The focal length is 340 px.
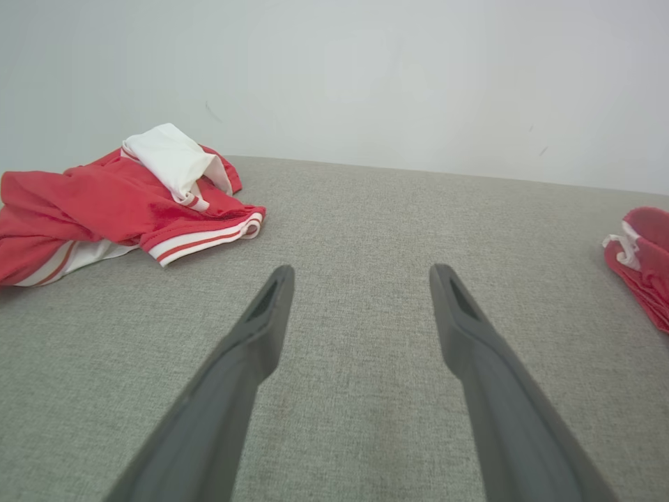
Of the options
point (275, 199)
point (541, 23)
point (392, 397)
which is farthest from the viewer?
point (541, 23)

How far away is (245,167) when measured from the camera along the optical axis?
452 millimetres

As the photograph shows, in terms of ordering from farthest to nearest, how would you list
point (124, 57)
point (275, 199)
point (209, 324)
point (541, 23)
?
point (124, 57) > point (541, 23) > point (275, 199) > point (209, 324)

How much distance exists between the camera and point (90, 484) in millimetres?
154

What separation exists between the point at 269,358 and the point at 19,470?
0.561ft

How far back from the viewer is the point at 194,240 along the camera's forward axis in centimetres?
26.7

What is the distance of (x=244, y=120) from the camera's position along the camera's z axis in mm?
636

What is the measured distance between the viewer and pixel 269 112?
24.52 inches

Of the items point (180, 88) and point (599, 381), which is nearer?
point (599, 381)

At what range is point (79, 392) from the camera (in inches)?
7.44

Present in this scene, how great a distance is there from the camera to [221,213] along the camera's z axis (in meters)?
0.294

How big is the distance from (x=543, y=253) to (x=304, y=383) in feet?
0.733

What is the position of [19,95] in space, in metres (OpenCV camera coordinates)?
(-0.610, -0.301, 0.677)

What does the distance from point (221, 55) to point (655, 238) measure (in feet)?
2.099

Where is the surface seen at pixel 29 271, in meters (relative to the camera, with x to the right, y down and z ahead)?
(-0.215, 0.015, 0.245)

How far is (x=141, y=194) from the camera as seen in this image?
26.6 cm

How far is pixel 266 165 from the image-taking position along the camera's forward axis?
1.489ft

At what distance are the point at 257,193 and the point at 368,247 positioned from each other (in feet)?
0.516

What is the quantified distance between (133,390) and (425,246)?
226 mm

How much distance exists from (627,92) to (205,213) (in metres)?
0.659

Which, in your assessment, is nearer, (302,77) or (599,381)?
(599,381)

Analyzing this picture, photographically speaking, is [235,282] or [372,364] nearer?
[372,364]

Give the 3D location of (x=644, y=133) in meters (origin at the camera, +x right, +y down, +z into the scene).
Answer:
(0.527, -0.202, 0.533)
